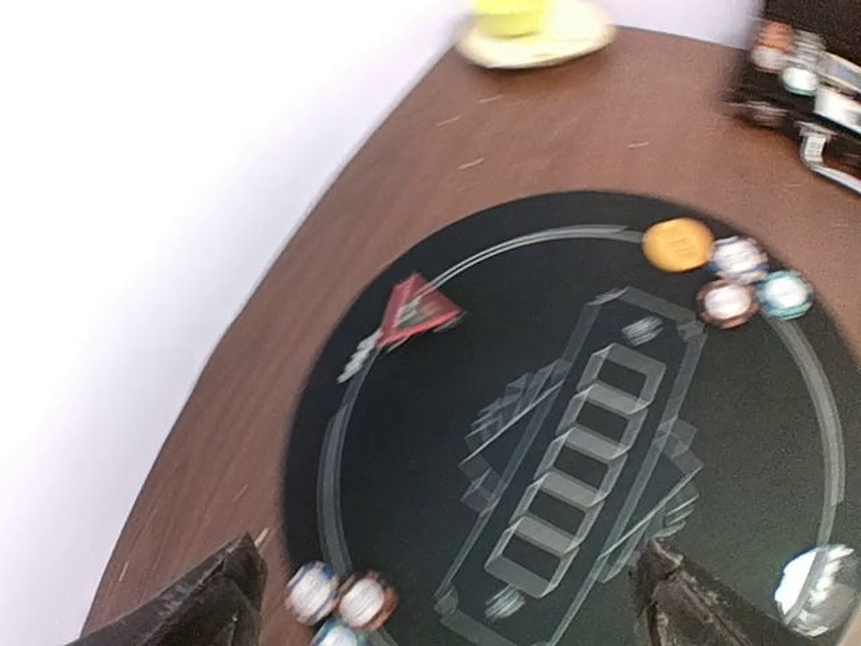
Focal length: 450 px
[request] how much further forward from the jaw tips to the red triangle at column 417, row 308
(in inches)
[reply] 11.4 in
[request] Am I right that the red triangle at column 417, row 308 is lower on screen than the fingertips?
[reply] no
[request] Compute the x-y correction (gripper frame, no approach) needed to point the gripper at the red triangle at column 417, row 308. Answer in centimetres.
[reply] left: 2.5 cm, then down: 4.8 cm
